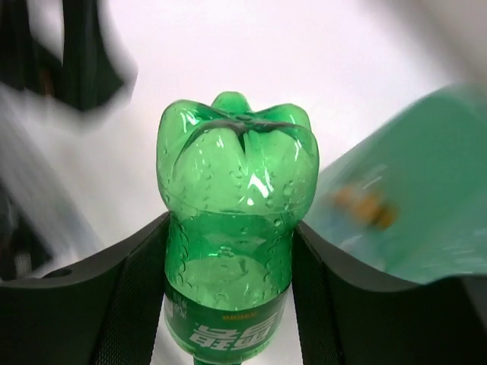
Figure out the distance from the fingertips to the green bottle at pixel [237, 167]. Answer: 6.0 cm
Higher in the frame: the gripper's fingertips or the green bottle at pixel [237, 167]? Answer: the green bottle at pixel [237, 167]
